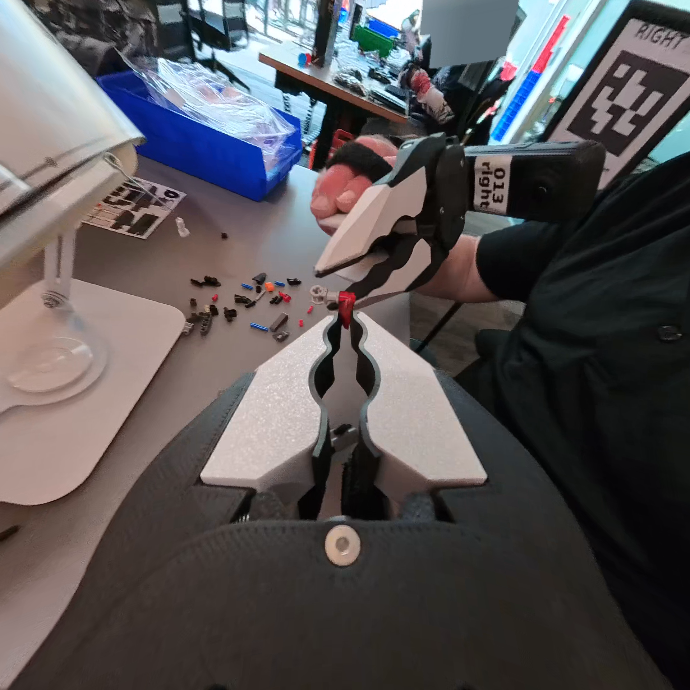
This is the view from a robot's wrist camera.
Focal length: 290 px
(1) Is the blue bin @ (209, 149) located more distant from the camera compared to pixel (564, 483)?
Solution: Yes
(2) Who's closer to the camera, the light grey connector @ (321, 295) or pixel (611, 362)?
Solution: light grey connector @ (321, 295)
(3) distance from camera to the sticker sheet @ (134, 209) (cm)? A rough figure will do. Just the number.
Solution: 46
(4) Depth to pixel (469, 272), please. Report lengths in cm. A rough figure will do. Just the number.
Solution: 45
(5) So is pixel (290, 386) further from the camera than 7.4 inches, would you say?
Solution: No
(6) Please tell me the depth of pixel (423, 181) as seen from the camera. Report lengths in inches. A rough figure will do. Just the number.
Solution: 7
